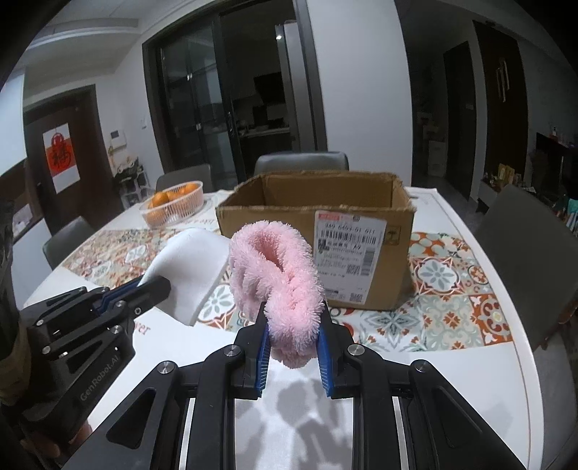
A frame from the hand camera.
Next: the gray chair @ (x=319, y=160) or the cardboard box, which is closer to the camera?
The cardboard box is nearer the lens.
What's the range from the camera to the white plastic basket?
Looks like 25 in.
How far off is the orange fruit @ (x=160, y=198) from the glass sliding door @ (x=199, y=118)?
Approximately 53 in.
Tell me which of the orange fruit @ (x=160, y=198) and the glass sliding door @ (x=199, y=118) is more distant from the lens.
I'd go with the glass sliding door.
